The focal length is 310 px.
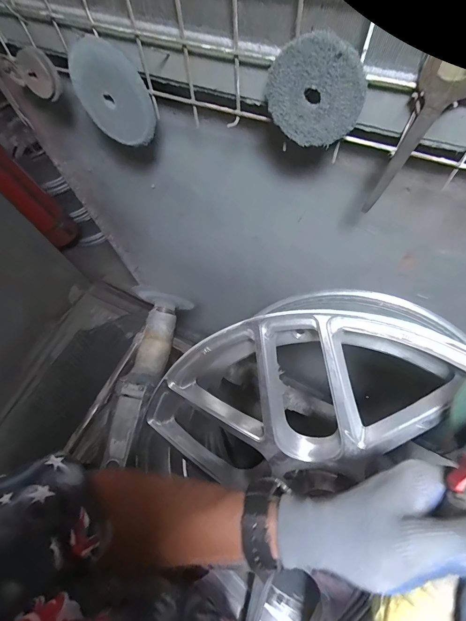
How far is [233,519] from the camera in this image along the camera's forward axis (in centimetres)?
24.2

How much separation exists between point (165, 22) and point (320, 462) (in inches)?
19.08

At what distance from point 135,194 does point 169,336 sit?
297 mm

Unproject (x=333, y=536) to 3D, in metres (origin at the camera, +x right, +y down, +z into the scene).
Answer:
(0.068, 0.154, 0.207)

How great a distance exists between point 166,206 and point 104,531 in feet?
1.776

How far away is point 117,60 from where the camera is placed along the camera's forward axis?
32.2cm

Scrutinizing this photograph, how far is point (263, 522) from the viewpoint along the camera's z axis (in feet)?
0.751

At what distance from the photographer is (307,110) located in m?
0.277

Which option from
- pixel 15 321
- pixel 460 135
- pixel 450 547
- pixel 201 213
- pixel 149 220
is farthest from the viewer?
pixel 15 321

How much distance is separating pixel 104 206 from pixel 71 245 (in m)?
0.957

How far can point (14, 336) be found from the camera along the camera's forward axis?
1.308 meters

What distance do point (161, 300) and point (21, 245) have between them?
39.49 inches

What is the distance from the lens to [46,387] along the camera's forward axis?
1383mm

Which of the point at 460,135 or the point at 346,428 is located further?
the point at 346,428

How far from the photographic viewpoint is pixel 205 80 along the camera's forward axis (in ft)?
1.013

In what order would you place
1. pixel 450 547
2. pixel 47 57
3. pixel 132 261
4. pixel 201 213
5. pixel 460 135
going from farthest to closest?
pixel 132 261, pixel 201 213, pixel 47 57, pixel 460 135, pixel 450 547

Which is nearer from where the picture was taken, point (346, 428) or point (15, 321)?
point (346, 428)

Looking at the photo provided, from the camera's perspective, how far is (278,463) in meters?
0.373

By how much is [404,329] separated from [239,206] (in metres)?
0.354

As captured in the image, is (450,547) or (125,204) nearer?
(450,547)

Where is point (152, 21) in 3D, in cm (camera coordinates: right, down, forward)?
(-7.8, -27.9, 29.5)

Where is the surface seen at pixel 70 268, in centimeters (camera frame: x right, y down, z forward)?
(-83.6, -21.5, 156.5)

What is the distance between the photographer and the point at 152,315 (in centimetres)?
63.1
